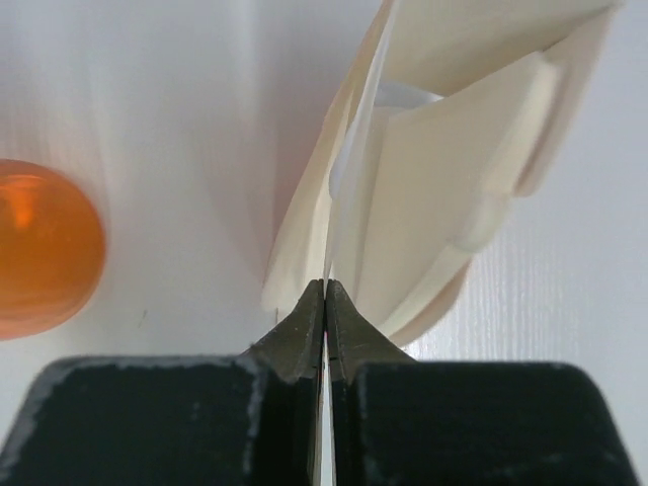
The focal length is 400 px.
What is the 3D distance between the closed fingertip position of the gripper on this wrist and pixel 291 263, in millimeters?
69

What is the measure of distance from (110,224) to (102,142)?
4.4cm

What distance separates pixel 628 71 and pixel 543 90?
0.180 meters

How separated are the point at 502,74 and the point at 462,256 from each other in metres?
0.060

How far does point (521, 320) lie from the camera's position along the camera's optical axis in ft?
0.773

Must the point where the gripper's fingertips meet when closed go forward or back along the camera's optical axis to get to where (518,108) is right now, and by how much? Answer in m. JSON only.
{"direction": "back", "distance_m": 0.036}

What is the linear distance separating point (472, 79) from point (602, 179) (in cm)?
13.0

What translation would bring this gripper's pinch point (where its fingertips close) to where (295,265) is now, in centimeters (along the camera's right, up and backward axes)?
(-1.7, 0.6, -6.5)

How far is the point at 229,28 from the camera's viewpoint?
8.35 inches

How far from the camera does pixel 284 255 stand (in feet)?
0.718

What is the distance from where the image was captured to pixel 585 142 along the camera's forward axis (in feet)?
0.764

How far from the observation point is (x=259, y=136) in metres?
0.216

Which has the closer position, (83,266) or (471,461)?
(471,461)

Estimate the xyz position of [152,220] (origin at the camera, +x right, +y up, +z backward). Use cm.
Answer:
(-9.5, 1.4, -21.4)

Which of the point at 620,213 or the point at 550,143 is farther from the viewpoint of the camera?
the point at 620,213

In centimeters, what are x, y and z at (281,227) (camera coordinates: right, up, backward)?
(-2.6, 1.0, -22.0)

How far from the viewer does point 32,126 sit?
0.676ft

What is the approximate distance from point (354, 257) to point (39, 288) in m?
0.147

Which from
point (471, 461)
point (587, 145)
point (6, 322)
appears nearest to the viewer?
point (471, 461)

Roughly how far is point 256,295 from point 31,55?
0.172 metres

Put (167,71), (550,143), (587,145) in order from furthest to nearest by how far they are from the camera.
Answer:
1. (587,145)
2. (167,71)
3. (550,143)

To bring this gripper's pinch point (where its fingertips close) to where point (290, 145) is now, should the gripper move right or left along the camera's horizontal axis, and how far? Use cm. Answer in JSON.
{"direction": "left", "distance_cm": 2.0}

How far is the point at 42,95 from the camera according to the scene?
206mm

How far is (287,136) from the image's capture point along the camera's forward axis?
0.714 ft

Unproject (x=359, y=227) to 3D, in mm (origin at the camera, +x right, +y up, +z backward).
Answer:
(17, 10, -215)

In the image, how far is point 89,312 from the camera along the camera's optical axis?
213mm

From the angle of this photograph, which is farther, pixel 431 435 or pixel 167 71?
pixel 167 71
